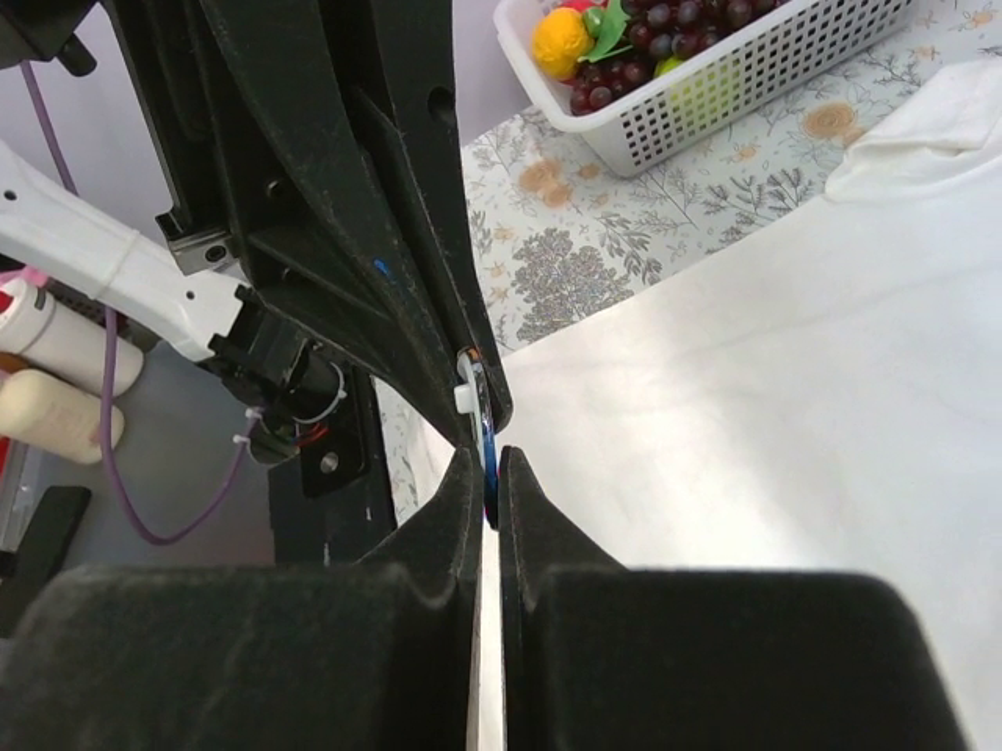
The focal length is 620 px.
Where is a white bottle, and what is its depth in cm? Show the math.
Pixel: (47, 413)
Opposite edges: (39, 447), (63, 382)
Size in pixels = √((63 - 39)² + (447 - 382)²) = 69 px
Physical size ≈ 7.7 cm
Depth = focal length × physical size / size in pixels = 620 × 7.7 / 69 = 69.2 cm
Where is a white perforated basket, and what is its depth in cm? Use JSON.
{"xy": [780, 50], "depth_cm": 48.4}
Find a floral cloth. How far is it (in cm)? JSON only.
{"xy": [572, 238], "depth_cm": 57.1}
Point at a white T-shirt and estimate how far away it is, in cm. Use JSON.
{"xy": [788, 407], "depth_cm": 41.0}
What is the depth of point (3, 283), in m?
0.712
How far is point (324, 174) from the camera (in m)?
0.131
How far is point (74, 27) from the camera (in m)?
0.202
